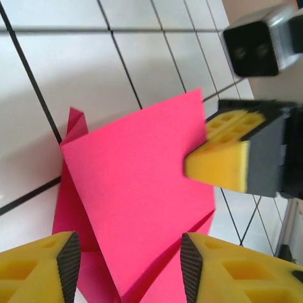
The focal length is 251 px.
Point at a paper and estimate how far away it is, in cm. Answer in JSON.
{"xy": [134, 190], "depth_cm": 14.0}
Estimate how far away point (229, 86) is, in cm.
43.9
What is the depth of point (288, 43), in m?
0.161
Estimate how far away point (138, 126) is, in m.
0.133
